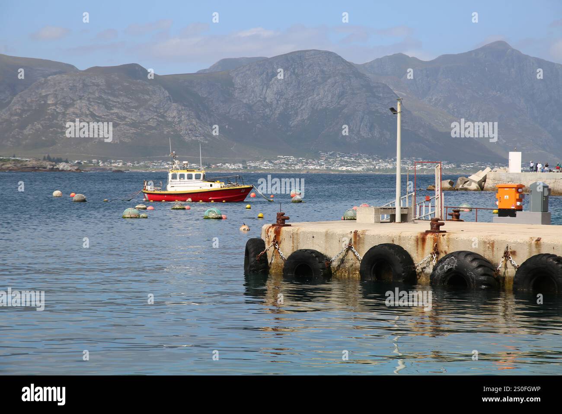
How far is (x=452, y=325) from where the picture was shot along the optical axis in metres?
16.1

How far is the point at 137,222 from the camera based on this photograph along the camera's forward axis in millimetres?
55469

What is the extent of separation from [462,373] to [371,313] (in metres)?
5.94

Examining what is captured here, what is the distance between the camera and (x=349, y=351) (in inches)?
533

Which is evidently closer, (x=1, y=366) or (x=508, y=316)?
(x=1, y=366)

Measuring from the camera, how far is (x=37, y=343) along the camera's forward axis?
560 inches

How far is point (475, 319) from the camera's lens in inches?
664

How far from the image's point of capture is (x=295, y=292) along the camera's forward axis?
2150cm

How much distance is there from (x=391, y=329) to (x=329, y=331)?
1.46 meters

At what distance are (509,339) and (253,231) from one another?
33.0m

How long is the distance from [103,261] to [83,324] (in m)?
14.1

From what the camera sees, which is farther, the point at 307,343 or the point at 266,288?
the point at 266,288

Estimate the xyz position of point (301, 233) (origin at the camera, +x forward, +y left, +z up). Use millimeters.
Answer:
(24266, -735, -932)

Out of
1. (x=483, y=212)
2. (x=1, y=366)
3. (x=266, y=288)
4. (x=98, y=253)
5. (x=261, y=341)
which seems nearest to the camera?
(x=1, y=366)

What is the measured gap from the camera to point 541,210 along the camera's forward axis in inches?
1045

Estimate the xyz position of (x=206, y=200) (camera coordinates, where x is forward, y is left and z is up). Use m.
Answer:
(77.50, 8.30, 0.75)

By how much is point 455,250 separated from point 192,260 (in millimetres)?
13658

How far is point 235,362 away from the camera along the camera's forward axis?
12656 millimetres

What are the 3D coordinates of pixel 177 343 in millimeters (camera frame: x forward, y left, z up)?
(14312, 2132, -2820)

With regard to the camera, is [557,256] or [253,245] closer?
[557,256]

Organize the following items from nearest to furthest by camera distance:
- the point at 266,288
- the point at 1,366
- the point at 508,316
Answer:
the point at 1,366 → the point at 508,316 → the point at 266,288

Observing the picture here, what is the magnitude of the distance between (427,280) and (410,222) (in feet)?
16.8
